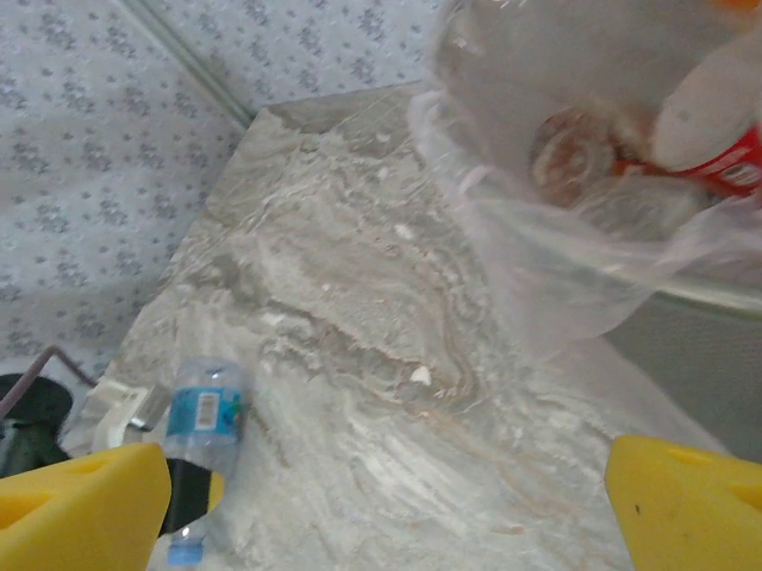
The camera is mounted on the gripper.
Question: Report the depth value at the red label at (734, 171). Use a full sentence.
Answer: The picture puts the red label at (734, 171) at a depth of 0.181 m.

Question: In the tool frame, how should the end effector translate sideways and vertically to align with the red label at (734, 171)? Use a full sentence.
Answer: To center the red label at (734, 171) on the tool axis, the gripper moves 0.138 m right and 0.035 m up.

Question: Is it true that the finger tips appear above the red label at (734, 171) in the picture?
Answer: No.

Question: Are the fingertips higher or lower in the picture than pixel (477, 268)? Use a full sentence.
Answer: In the picture, the fingertips appear lower than pixel (477, 268).

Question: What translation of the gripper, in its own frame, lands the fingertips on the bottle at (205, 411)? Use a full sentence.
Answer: The fingertips will meet the bottle at (205, 411) after a gripper-frame move of 0.182 m left, 0.247 m down and 0.307 m forward.

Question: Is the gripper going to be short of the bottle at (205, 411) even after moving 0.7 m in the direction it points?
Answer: No

